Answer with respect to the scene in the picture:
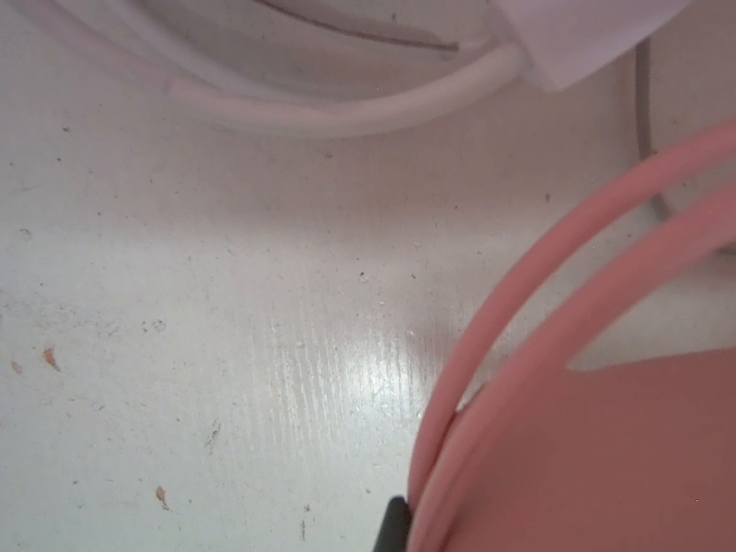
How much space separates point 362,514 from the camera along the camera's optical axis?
17.8 cm

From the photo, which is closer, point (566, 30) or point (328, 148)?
point (566, 30)

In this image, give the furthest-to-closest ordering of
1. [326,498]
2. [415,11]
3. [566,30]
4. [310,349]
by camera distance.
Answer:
1. [326,498]
2. [310,349]
3. [415,11]
4. [566,30]

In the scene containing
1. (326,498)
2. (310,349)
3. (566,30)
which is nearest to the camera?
(566,30)

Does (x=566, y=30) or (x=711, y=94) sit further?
(x=711, y=94)

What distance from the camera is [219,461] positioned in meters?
0.172

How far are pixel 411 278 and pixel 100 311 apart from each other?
0.105 meters

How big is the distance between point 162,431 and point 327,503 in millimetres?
68

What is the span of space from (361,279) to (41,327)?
109 mm

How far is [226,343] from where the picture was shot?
156mm

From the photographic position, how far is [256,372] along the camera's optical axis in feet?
0.521

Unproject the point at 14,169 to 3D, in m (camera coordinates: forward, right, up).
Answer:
(0.141, -0.104, 0.029)

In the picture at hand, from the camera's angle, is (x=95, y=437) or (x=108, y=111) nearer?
(x=108, y=111)

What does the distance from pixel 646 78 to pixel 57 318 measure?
0.202 meters

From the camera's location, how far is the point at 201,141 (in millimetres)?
135

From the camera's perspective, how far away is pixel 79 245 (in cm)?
14.7

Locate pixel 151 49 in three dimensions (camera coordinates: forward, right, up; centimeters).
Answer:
(12.8, -5.9, 5.9)

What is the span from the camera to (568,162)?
130mm

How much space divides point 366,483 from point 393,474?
1.2 cm

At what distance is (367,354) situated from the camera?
155 millimetres

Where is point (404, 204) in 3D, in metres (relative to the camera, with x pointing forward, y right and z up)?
(0.137, 0.013, 0.021)

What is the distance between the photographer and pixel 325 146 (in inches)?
5.25

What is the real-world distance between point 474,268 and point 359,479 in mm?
93
